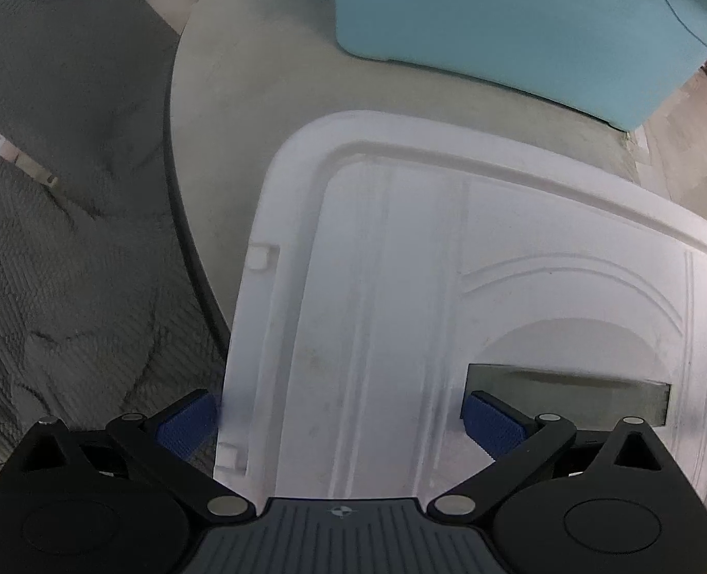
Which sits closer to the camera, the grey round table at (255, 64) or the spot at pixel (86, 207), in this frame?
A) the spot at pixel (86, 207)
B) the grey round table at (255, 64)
B
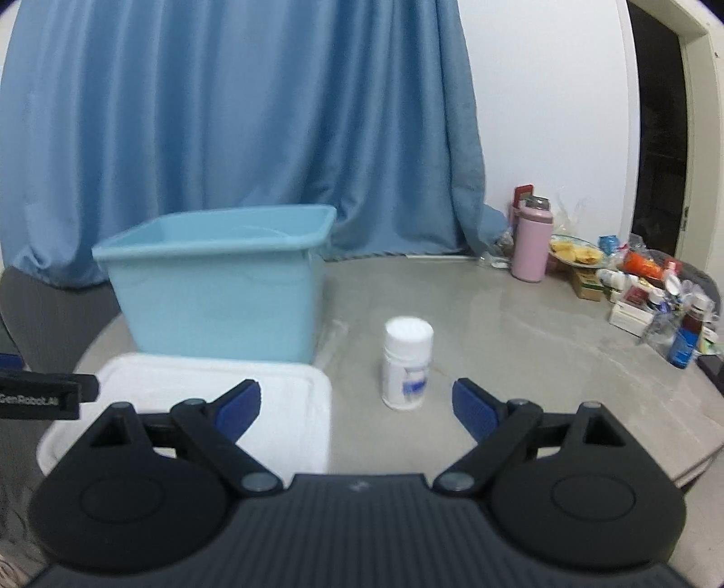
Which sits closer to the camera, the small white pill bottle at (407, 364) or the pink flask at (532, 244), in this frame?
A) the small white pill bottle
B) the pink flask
A
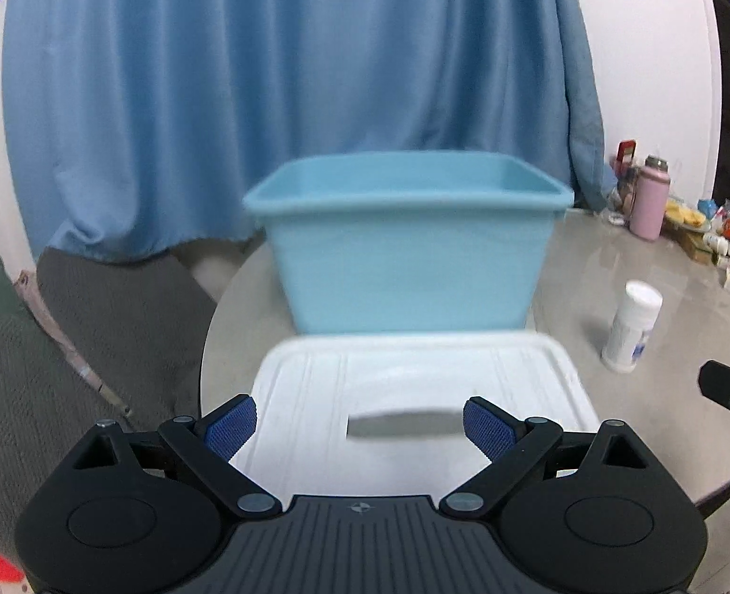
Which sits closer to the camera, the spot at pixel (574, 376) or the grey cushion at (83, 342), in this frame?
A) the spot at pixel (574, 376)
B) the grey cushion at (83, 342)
A
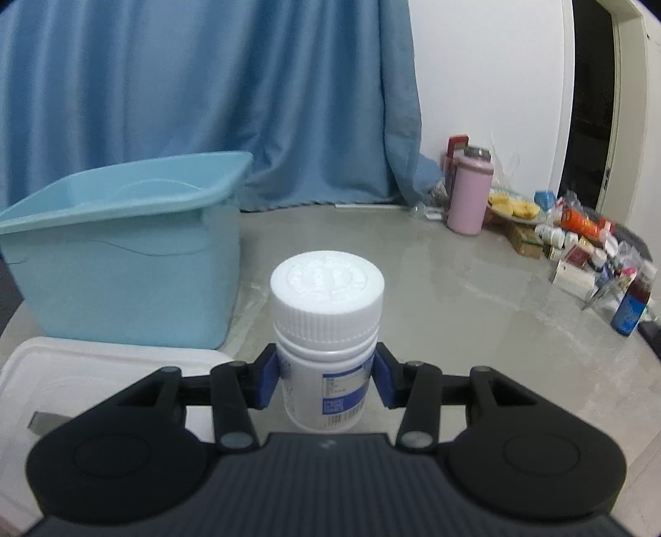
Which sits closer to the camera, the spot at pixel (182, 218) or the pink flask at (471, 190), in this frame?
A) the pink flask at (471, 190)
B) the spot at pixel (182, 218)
B
